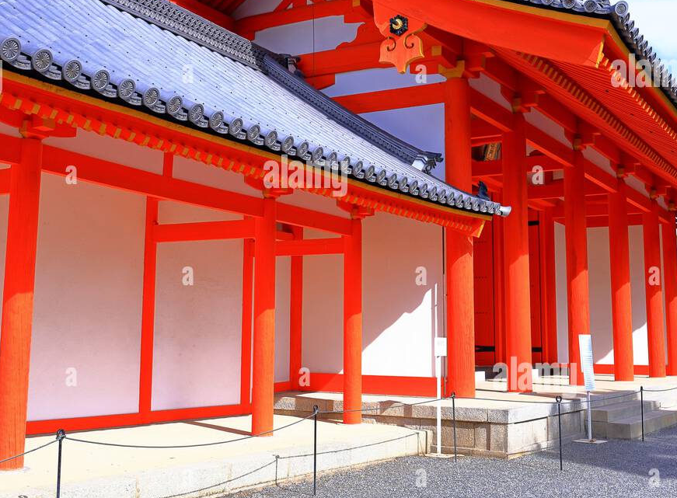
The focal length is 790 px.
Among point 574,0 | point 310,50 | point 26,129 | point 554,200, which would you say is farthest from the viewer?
point 554,200

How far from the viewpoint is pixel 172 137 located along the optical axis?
6467mm

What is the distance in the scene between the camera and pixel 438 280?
11.2 m

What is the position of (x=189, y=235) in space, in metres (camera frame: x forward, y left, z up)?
(8.88, 1.68, 0.15)

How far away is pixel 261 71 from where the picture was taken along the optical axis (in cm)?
1143

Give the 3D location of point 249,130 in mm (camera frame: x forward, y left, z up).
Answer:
(6882, 777, 1035)

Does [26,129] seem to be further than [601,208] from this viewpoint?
No

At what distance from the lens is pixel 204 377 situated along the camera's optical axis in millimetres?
9992

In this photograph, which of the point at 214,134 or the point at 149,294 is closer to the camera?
the point at 214,134

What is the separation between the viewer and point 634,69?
9017 mm

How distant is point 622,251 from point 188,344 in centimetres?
1043

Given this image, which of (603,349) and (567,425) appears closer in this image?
(567,425)

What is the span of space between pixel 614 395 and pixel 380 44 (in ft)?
22.1

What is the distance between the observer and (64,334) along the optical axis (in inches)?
325

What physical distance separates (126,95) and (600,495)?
564cm

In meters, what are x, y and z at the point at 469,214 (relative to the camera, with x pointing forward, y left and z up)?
(10.40, -1.71, 0.45)

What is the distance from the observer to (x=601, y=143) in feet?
50.5

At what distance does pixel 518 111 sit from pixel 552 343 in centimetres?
780

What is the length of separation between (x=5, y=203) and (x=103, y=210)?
1236 mm

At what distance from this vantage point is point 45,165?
20.5 feet

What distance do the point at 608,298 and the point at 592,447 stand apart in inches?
344

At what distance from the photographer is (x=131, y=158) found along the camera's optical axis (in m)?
8.31

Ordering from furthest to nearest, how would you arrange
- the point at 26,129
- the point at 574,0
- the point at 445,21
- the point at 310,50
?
the point at 310,50 > the point at 445,21 > the point at 574,0 > the point at 26,129
